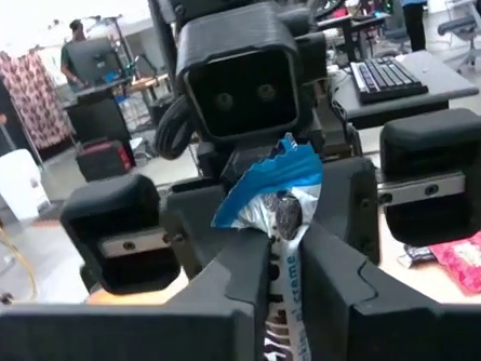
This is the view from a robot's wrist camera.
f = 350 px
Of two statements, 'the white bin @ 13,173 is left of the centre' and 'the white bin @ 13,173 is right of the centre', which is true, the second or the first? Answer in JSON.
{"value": "the first"}

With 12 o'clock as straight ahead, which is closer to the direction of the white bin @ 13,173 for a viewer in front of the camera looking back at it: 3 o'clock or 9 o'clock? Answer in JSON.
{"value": "3 o'clock"}

